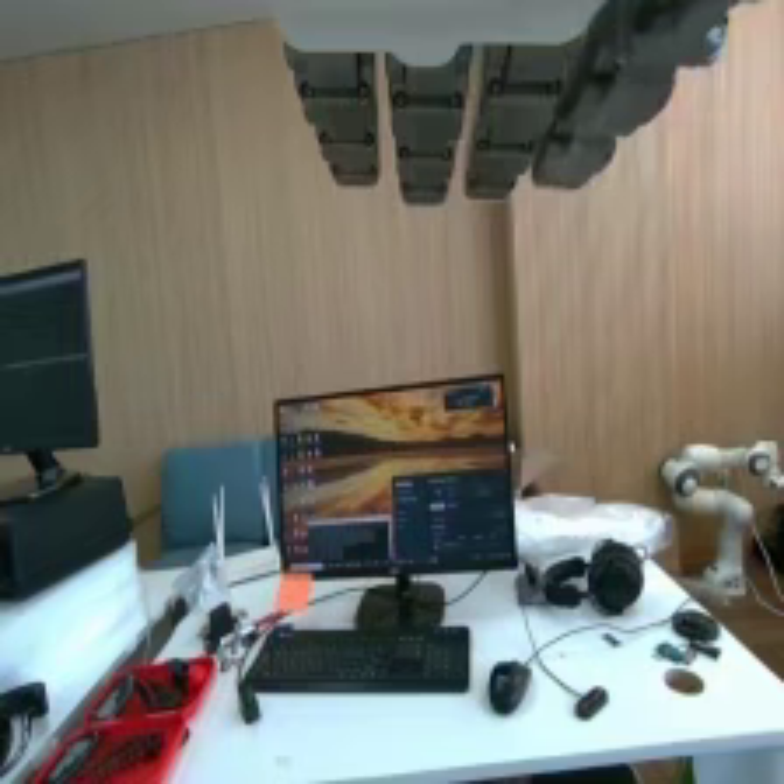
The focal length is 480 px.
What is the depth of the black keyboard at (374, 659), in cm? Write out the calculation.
Physical size: about 42.5 cm
Edge pixels: (257, 659), (467, 659)
Apparent size = 467 - 257 = 210 px
Distance = focal length * physical size / apparent size = 480 * 42.5 / 210 = 97.1 cm
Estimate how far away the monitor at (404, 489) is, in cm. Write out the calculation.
Physical size: about 51.9 cm
Edge pixels: (282, 501), (509, 480)
Apparent size = sqrt((509 - 282)^2 + (501 - 480)^2) = 228 px
Distance = focal length * physical size / apparent size = 480 * 51.9 / 228 = 109.3 cm
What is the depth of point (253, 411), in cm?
274.9
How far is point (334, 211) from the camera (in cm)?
269.6
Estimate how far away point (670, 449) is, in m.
2.559
